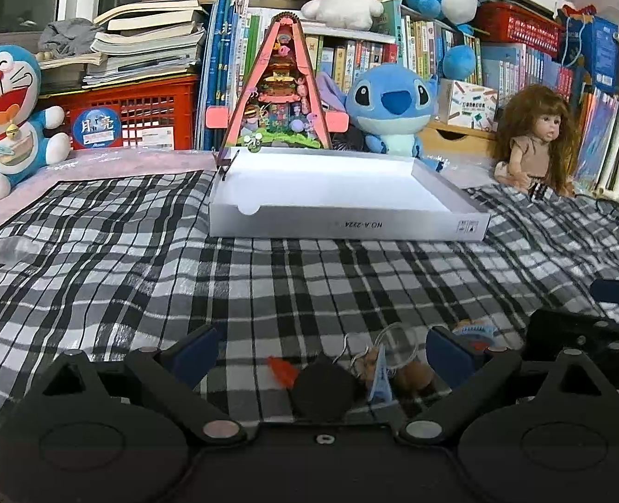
Q: Does the spot at pixel column 399, row 223 or the spot at pixel column 210, row 249 sit farther from the camera? Answer in a sentence.
A: The spot at pixel column 399, row 223 sits farther back.
Q: What is the distance between the spot at pixel column 334, row 336 and the spot at pixel column 418, row 30, measured point to point? No need to be exact. Tell me briefly.
A: Estimated: 656mm.
Q: distance from camera to the spot at pixel column 408, row 288? No need to be exact. Tell me briefly.
A: Somewhere near 275mm.
Q: Along the viewing direction, how far away is the spot at pixel column 537, row 14? No need to be exact. Tell me briefly.
A: Around 526mm.
Q: Where along the depth axis is the spot at pixel column 418, row 30, counting from the camera? No need to be exact. Tell me briefly.
A: Estimated at 581mm.
Q: Along the viewing direction, how far away is the spot at pixel column 334, row 336? No need to be exact. Answer in a sentence.
A: The depth is 227mm.
Q: The spot at pixel column 569, row 72 — depth? No need to be exact. Tell me briefly.
A: 594mm or so.
Q: I'm wondering how far the spot at pixel column 569, row 72 is from the spot at pixel column 210, row 249. No need to be exact. Tell me briefly.
A: Approximately 910mm.
